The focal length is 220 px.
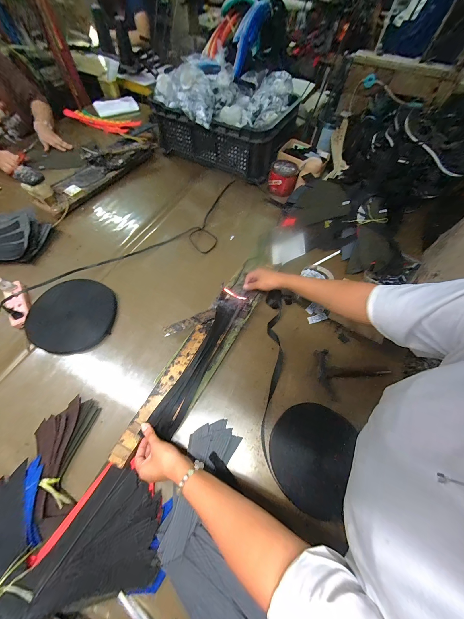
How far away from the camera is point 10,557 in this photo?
0.343 m

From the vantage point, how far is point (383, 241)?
73.1cm

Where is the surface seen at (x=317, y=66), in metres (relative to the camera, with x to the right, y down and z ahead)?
(0.576, -1.635, 1.495)

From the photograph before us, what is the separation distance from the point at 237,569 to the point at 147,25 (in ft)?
8.788

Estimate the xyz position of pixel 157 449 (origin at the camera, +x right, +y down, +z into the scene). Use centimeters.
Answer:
(-13.5, 25.3, 40.2)

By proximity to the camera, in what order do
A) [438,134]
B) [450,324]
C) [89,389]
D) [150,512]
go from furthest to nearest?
[438,134], [89,389], [150,512], [450,324]

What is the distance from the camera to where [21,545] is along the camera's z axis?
1.168 feet

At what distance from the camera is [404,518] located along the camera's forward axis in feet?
0.615

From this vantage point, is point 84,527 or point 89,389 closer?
point 84,527

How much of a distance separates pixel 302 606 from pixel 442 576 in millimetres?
121

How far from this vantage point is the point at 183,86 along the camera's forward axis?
2.454 ft

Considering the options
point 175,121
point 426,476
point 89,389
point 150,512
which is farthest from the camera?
point 175,121

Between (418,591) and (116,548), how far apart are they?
1.477 feet

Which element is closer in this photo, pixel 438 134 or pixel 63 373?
pixel 63 373

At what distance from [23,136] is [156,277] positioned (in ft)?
4.046

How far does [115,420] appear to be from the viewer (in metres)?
0.498

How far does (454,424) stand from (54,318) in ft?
2.449

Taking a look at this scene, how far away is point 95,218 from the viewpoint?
0.820 metres

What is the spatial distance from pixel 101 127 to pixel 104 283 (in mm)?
996

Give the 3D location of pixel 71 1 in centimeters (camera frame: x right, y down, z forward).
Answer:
(-99.2, -190.5, 137.2)

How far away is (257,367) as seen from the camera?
562mm

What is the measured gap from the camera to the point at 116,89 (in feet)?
4.068

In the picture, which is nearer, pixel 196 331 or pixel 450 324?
pixel 450 324
